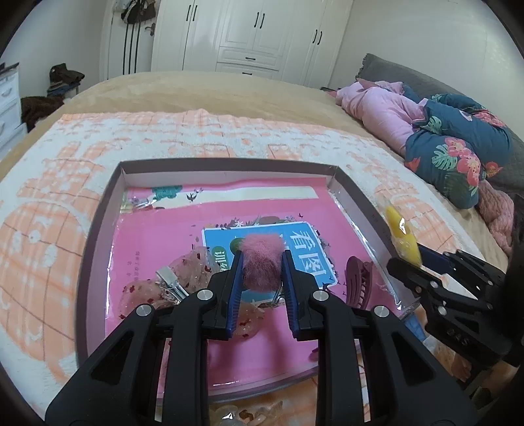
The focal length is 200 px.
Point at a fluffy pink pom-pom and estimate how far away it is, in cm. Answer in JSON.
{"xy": [262, 262], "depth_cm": 11.3}
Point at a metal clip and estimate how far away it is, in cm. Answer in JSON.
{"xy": [170, 282], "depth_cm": 11.7}
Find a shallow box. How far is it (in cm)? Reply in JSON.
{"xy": [98, 236], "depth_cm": 12.9}
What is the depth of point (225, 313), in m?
0.069
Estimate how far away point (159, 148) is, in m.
0.283
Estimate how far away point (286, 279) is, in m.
0.093
